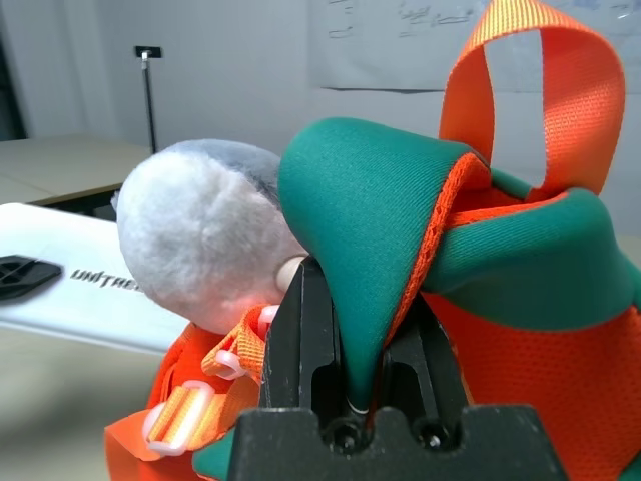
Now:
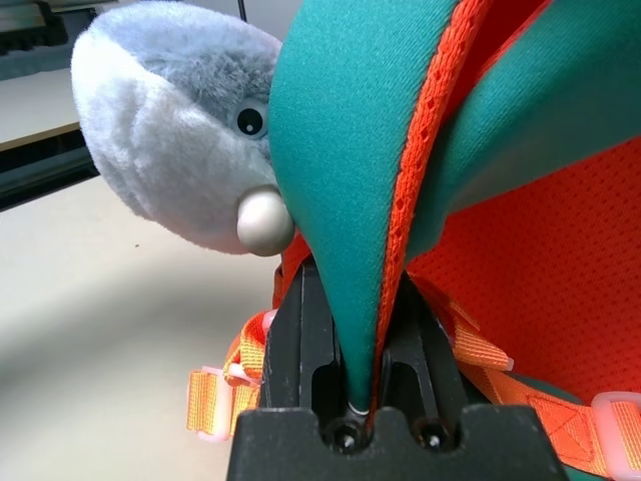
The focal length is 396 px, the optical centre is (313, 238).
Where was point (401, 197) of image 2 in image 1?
moved
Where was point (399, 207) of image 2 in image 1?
moved
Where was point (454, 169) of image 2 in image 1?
moved
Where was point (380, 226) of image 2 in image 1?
moved
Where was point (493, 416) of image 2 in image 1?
on the gripper
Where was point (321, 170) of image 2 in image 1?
moved
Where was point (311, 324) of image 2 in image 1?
on the gripper
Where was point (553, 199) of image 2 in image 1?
hidden
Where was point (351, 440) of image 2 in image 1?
on the gripper
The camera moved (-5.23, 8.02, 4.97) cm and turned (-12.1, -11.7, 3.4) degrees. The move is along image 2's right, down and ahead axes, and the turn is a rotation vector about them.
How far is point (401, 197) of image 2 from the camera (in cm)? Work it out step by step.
Same point in image 1: it moved, so can't triangulate
Estimated depth ≈ 6.7 cm
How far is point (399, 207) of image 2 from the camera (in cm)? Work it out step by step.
Same point in image 1: it moved, so can't triangulate
Estimated depth ≈ 6.7 cm
